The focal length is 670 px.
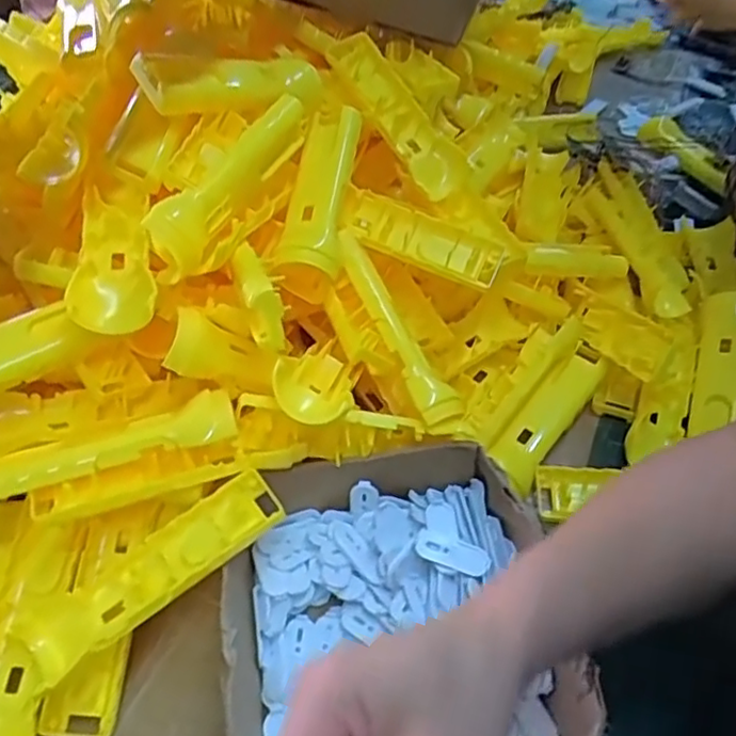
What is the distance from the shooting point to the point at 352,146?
50.6cm

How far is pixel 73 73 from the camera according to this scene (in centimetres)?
51.1

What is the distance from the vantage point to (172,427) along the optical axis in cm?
40.7

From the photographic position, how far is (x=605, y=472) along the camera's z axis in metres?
0.504

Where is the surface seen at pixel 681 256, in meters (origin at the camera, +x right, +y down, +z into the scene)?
(0.312, -0.111, 0.667)

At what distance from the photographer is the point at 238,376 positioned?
1.463ft

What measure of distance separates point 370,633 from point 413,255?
0.885ft

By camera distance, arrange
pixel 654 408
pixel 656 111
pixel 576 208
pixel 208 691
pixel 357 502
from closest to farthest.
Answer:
pixel 208 691 < pixel 357 502 < pixel 654 408 < pixel 576 208 < pixel 656 111

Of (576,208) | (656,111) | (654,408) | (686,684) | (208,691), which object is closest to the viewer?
(686,684)

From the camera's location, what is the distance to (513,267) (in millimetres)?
551

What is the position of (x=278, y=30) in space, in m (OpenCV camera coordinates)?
(-0.079, -0.298, 0.592)

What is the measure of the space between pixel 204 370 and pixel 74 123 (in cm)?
17.2

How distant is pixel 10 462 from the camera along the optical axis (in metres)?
0.408

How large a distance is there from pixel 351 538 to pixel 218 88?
32.8cm

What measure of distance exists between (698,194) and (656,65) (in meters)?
0.348

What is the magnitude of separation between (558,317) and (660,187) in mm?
275

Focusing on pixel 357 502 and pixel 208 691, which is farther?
pixel 357 502

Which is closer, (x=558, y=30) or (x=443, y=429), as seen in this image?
(x=443, y=429)

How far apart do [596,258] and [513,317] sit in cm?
9.3

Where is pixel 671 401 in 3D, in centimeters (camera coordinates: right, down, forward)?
(25.2, 2.8, 55.6)

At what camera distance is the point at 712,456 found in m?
0.346

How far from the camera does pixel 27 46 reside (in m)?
0.555

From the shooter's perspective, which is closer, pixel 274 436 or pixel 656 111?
pixel 274 436
